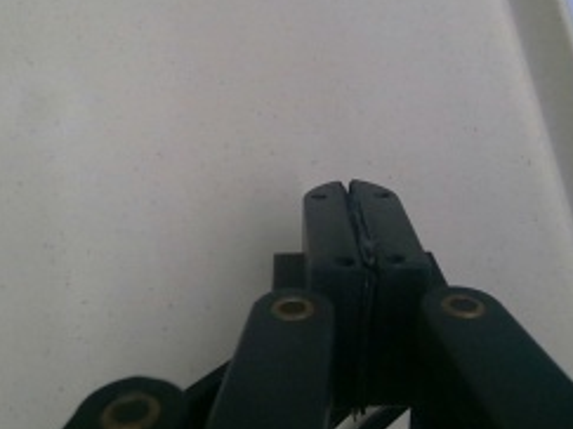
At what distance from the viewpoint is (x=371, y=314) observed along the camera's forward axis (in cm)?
7.9

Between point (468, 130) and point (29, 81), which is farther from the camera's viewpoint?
point (468, 130)

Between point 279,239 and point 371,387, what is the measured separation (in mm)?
62

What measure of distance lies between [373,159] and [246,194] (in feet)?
0.13

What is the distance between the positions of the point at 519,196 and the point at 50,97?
13.6 cm

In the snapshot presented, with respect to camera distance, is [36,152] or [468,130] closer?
[36,152]

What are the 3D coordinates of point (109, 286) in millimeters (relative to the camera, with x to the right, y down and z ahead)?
(-43, 18, 128)

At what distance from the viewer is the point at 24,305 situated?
0.12 metres

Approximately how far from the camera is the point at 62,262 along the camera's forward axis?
0.13 metres

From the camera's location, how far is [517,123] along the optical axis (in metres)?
0.16

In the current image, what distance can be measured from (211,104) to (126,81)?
0.077 ft

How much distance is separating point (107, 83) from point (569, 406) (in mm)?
129

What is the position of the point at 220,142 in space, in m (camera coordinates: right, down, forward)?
(-0.018, -0.020, 0.140)

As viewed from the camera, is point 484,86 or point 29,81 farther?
point 484,86

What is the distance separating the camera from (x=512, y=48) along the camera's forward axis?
16.5cm

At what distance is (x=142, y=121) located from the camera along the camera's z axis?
138 mm

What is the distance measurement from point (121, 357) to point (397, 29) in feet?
0.40

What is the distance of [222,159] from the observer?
140 millimetres

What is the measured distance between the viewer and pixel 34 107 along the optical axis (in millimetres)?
134

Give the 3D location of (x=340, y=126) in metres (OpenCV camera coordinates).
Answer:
(0.016, -0.026, 0.148)

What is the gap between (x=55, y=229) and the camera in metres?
0.13
